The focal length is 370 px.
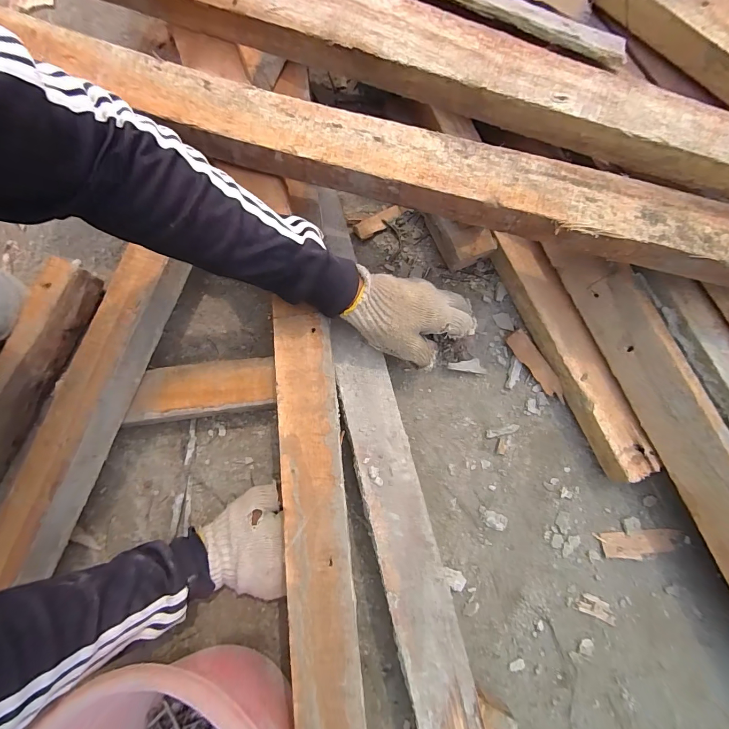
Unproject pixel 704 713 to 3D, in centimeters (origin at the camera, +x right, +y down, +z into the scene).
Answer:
(36.0, 37.0, 39.6)

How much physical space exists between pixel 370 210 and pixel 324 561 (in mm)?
437

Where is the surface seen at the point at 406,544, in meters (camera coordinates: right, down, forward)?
(0.041, 0.178, 0.368)

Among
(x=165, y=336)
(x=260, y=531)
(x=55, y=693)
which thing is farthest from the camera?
(x=165, y=336)

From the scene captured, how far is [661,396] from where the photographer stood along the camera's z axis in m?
0.39

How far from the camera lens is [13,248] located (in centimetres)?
51.0

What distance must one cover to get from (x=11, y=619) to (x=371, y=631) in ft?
1.03

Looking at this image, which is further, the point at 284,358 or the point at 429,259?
the point at 429,259

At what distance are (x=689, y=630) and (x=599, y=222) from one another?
17.91 inches

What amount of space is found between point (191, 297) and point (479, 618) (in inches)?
20.43

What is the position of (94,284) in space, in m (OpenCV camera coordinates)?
(-0.338, -0.100, 0.467)

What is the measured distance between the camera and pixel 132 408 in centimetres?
41.5

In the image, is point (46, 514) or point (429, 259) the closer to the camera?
point (46, 514)

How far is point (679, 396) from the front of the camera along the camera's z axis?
379mm

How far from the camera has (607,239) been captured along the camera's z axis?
32.5 centimetres

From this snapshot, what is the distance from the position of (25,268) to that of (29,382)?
178 millimetres

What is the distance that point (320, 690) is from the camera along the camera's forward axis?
0.31m

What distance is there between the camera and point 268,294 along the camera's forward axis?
49.3 centimetres

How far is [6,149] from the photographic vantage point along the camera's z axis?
0.589 ft

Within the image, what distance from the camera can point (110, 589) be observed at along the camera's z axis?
301 millimetres

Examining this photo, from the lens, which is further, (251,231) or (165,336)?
(165,336)

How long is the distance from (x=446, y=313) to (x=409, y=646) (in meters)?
0.32

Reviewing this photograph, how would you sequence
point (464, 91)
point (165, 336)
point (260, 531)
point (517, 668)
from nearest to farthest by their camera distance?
point (464, 91), point (260, 531), point (517, 668), point (165, 336)
